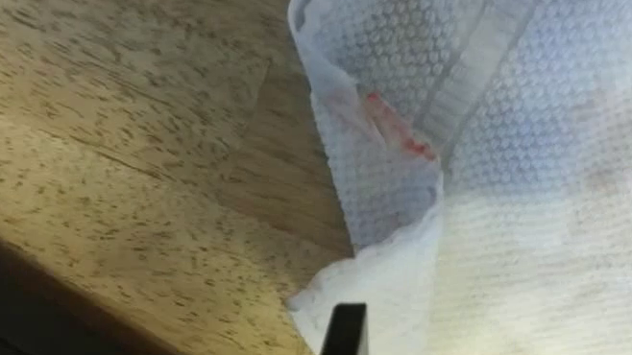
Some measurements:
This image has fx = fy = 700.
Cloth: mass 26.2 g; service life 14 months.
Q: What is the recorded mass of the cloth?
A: 26.2 g
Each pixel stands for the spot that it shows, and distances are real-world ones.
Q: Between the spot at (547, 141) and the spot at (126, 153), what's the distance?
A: Approximately 0.165 metres
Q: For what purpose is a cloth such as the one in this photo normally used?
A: It is normally used for wiping or drying things.
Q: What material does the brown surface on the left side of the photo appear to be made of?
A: Wood
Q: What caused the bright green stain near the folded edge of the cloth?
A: The stain near the folded edge is reddish rather than green, and its cause cannot be determined from the photo.
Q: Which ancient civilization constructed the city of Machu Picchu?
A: The Inca civilization
